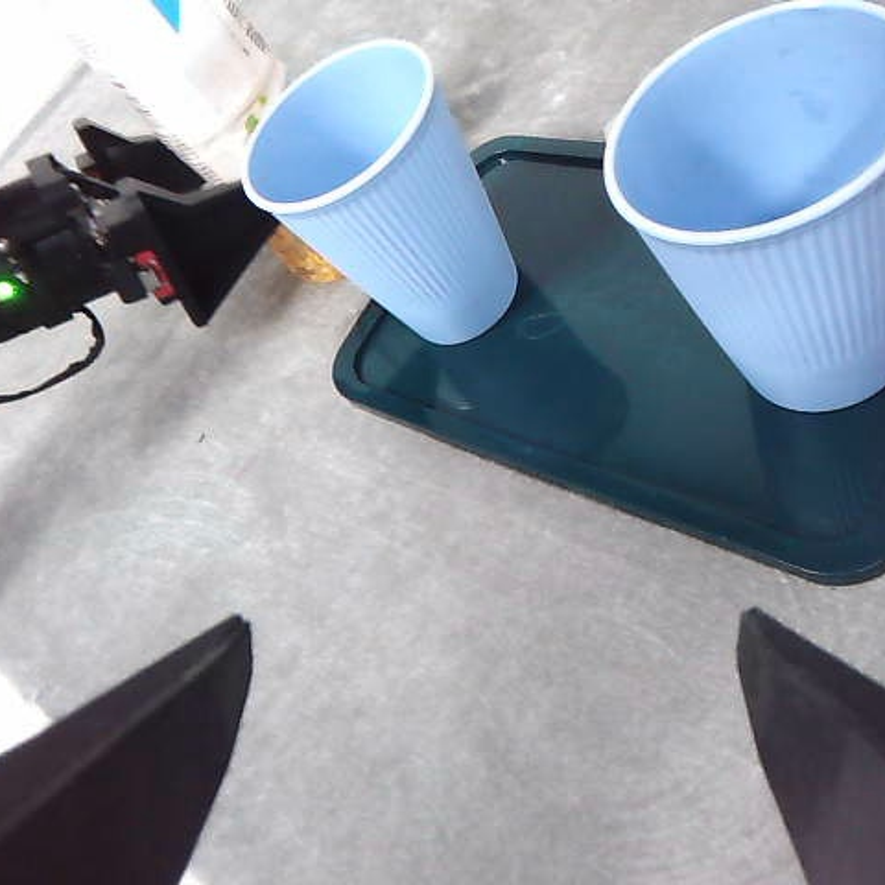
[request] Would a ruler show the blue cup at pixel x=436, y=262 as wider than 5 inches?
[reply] No
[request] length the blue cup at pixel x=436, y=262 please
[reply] 4.8 inches
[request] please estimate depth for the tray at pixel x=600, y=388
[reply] 13.3 inches
